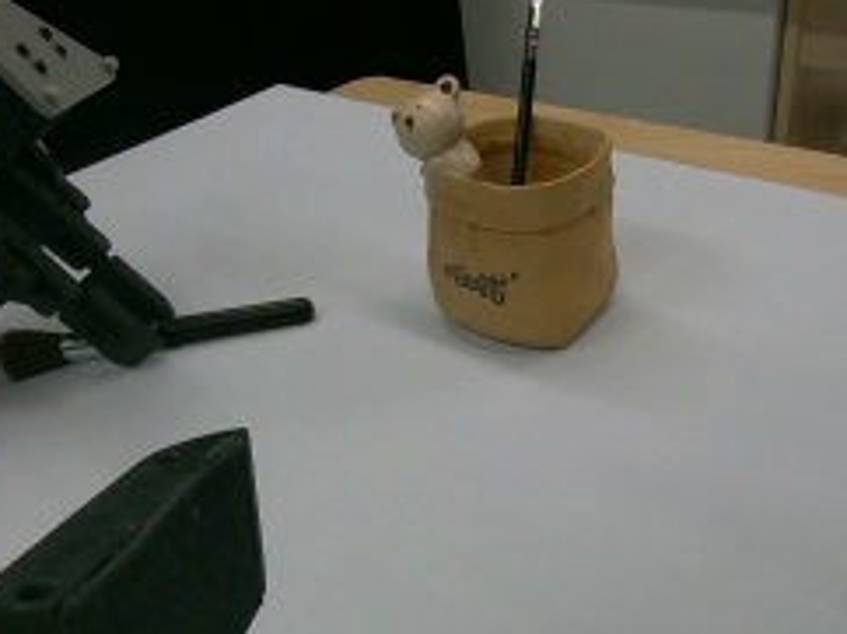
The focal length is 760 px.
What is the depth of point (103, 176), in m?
0.543
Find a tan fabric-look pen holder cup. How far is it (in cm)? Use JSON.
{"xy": [523, 253], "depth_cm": 29.9}
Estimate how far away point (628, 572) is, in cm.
24.1
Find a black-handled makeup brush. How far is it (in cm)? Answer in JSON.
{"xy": [33, 352], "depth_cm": 35.4}
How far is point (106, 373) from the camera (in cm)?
35.3
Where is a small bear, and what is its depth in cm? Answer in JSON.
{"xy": [428, 117], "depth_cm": 28.8}
